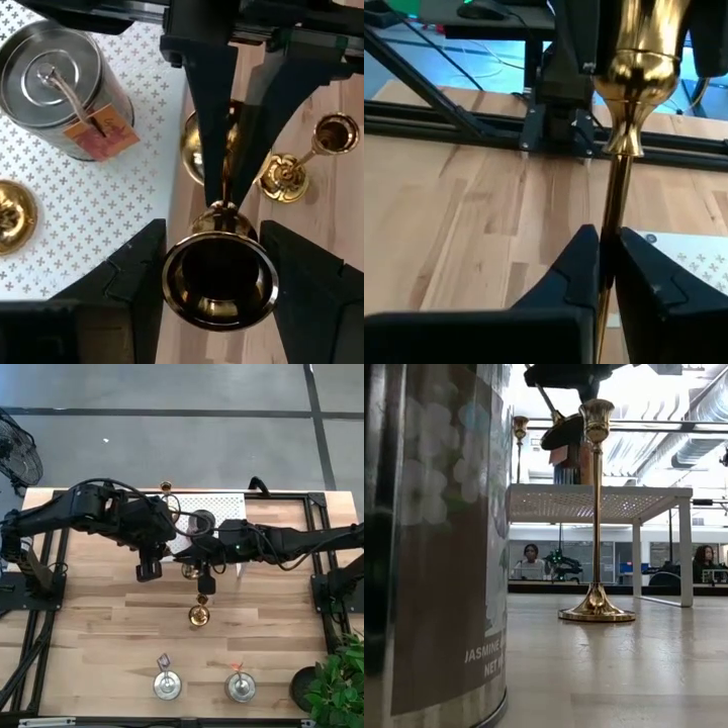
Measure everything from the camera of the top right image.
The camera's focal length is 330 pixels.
the surface at (x=687, y=198)/the gold holder seen at (x=638, y=61) closer to camera:
The gold holder seen at (x=638, y=61).
the surface at (x=664, y=242) distance from lens:
25.3cm.
the surface at (x=400, y=160) camera range:
53.5cm.
the surface at (x=700, y=32) or the surface at (x=718, y=225) in front:
The surface at (x=700, y=32).
measured depth of the surface at (x=526, y=108):
67.0cm.
the surface at (x=588, y=238) camera depth:
9.3cm.
